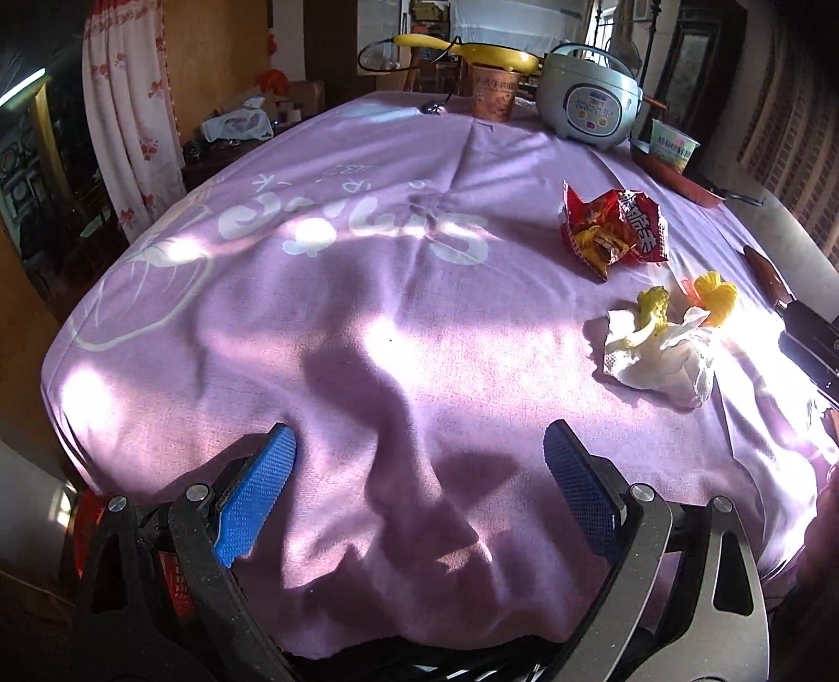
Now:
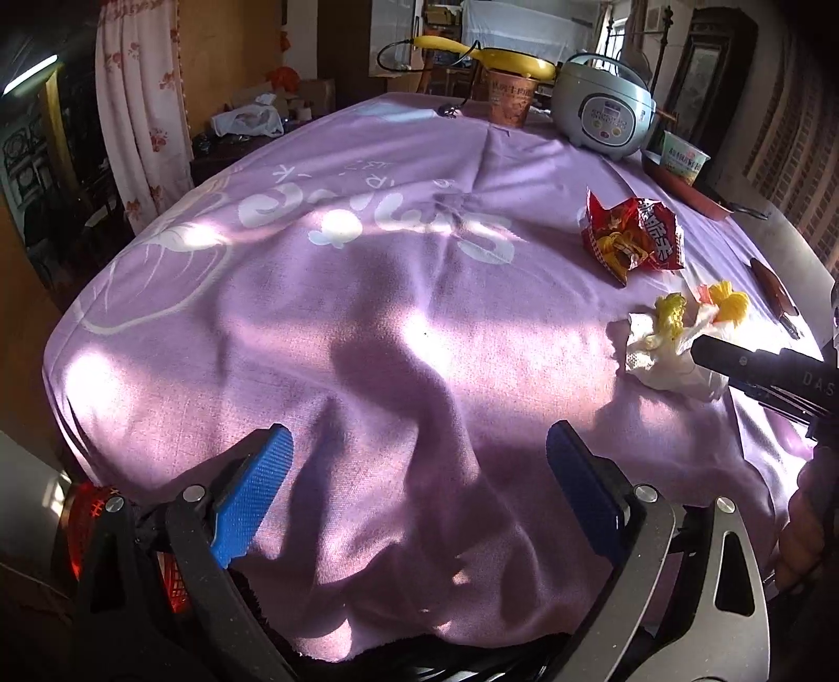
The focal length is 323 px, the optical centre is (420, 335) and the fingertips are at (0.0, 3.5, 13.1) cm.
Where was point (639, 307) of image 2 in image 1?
[621, 303]
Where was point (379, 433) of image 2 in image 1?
[341, 441]
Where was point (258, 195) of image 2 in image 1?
[238, 207]
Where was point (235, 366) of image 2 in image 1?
[213, 378]
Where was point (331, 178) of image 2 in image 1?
[309, 184]
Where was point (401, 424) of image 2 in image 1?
[363, 432]
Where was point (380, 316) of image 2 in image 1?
[345, 324]
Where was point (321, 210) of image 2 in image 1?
[295, 219]
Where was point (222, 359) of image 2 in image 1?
[201, 371]
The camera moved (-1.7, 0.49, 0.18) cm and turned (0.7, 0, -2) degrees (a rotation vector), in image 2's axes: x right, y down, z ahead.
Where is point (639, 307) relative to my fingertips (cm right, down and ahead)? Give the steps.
In image 1: (621, 303)
Lens distortion: too large to triangulate
Estimated depth: about 20.2 cm
Right of the camera: about 16.6 cm
Down from the camera: about -2.1 cm
From the fingertips = (right, down, depth) - fingertips = (16.6, -2.1, 20.2) - (0.0, 3.5, 13.1) = (16.6, -5.6, 7.1) cm
Is that point where the fingertips would close? no
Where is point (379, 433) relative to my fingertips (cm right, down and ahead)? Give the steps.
In image 1: (341, 441)
Lens distortion: too large to triangulate
Estimated depth: about 11.4 cm
Right of the camera: about -1.5 cm
Down from the camera: about 3.6 cm
From the fingertips = (right, down, depth) - fingertips = (-1.5, 3.6, 11.4) - (0.0, 3.5, 13.1) = (-1.5, 0.1, -1.7) cm
Is that point where the fingertips would close? yes
